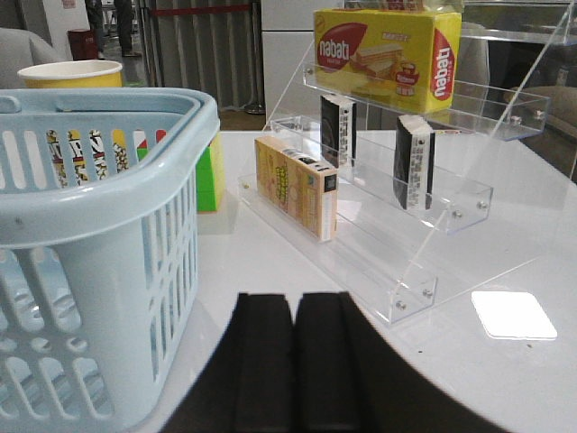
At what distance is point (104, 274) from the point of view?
221 mm

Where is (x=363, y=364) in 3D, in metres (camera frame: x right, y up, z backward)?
(0.014, -0.029, -0.082)

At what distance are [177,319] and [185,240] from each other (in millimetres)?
60

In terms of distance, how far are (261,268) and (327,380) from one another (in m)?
0.38

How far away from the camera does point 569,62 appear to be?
36.2cm

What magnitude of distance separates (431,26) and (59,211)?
0.35 m

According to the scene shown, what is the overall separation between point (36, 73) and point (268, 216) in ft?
1.09

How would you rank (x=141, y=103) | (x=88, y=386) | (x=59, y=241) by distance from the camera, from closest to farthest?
(x=59, y=241), (x=88, y=386), (x=141, y=103)

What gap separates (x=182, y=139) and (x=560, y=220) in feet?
1.60

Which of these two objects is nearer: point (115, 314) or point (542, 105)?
point (115, 314)

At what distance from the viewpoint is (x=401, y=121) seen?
15.80 inches

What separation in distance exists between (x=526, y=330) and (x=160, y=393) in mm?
293

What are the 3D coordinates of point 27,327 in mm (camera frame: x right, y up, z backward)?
(-135, -64, -234)

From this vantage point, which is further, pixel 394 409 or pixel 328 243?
pixel 328 243

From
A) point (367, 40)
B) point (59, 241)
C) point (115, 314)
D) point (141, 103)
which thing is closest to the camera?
point (59, 241)

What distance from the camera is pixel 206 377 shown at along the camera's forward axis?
80mm

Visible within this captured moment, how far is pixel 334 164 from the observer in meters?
0.51

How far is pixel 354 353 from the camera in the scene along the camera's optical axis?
86 millimetres

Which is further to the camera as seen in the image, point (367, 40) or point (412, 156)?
point (367, 40)

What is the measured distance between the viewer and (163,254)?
0.922ft

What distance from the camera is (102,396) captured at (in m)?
0.27

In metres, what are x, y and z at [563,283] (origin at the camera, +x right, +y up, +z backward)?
(0.266, -0.074, -0.428)

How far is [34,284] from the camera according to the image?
0.709ft
